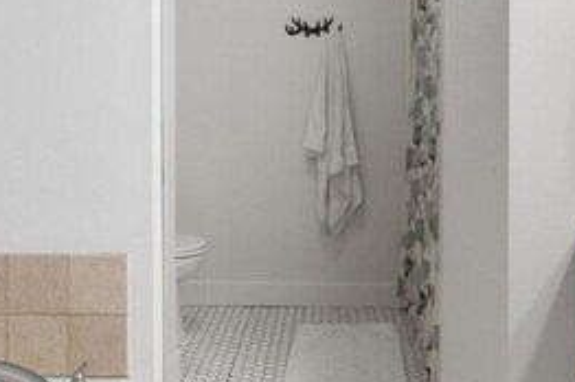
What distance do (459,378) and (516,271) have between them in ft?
1.35

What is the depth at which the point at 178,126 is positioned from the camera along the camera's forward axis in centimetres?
381

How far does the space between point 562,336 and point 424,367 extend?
105 cm

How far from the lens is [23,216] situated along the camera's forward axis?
5.65 feet

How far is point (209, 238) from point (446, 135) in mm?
1958

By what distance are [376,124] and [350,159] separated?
0.83 feet

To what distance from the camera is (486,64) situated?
2.05 m

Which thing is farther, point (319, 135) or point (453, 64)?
point (319, 135)

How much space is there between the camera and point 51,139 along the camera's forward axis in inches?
66.6

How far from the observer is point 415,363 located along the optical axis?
10.2ft

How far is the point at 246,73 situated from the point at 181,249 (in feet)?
3.59

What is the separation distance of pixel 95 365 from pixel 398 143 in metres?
2.34

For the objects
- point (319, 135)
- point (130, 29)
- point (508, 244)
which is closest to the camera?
point (130, 29)

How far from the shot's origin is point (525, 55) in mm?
1983

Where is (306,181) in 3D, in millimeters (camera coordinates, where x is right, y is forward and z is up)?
(103, 3786, 62)

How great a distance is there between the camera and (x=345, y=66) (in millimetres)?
3662

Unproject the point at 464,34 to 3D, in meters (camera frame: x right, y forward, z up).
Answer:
(0.54, 2.10, 0.48)

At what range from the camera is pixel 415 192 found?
3110 mm

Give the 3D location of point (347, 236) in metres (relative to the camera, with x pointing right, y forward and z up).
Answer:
(0.32, 3.80, -0.22)

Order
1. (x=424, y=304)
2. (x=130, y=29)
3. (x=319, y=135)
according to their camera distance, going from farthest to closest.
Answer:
(x=319, y=135) → (x=424, y=304) → (x=130, y=29)

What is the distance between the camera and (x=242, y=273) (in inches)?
153

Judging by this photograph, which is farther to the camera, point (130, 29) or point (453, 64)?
point (453, 64)

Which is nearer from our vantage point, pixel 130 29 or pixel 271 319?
pixel 130 29
